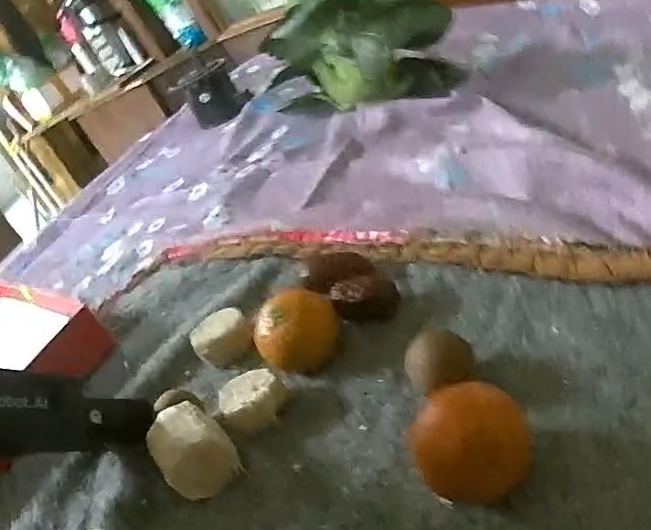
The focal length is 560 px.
[request] Give me the depth of the surface at <94, 97>. Reply in plain English.
[reply] The camera is separated from the surface at <94, 97> by 169.2 cm.
[request] Can you tell how far the surface at <608, 346> is from the camera? Reply in plain English.
[reply] The picture puts the surface at <608, 346> at a depth of 17.6 cm.
[request] Estimate the distance between the camera and the surface at <186, 154>. Reply in plain English.
[reply] From the look of it, the surface at <186, 154> is 57.0 cm from the camera.
[request] Along the viewing direction, how far away is the surface at <480, 272>? Reply in plain English.
[reply] The estimated depth of the surface at <480, 272> from the camera is 22.8 cm.
[request] Not the pixel distance, the real one: how far is the surface at <186, 154> from the surface at <480, 272>? Reply in plain English.
[reply] The surface at <480, 272> lies at a distance from the surface at <186, 154> of about 41.6 cm.
[request] What is the distance between the camera and the surface at <504, 430>? Reply in plain English.
[reply] The distance from the camera to the surface at <504, 430> is 13.8 cm.
